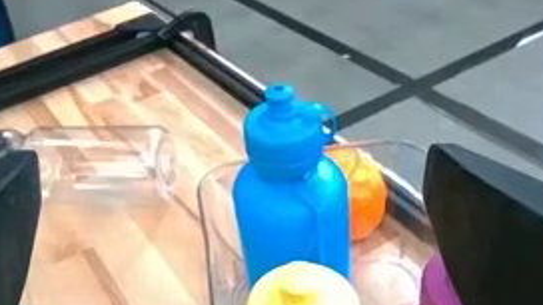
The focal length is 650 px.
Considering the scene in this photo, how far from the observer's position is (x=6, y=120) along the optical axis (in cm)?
75.5

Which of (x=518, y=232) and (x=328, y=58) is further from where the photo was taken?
(x=328, y=58)

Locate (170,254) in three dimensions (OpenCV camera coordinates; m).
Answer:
(-0.088, 0.087, 0.568)

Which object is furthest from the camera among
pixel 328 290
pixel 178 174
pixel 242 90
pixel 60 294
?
pixel 242 90

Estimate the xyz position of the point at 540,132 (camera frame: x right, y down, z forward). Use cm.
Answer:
(82.3, -7.0, 215.0)

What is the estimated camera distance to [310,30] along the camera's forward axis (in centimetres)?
280.6

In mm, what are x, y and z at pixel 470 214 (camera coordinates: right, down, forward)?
(28, 9, 100)

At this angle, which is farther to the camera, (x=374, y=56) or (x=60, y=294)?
(x=374, y=56)

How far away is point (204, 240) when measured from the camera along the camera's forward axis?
578 mm

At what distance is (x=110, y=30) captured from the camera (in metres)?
0.896

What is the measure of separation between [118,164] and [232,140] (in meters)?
0.121

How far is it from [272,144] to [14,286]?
28.9 cm

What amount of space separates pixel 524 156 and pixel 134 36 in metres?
1.519

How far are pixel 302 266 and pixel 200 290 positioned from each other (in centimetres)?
24.4

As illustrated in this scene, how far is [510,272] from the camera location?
92 millimetres

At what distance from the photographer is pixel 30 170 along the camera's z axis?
0.328 ft

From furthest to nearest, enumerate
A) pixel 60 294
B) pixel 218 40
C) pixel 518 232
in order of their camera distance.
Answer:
pixel 218 40
pixel 60 294
pixel 518 232

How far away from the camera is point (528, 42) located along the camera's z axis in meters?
2.590

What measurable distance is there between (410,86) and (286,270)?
218.0 cm

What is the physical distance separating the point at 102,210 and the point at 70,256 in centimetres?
6.1

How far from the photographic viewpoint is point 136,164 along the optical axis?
664 millimetres

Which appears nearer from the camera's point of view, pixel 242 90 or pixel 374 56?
pixel 242 90

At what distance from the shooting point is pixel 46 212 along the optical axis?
0.620 metres
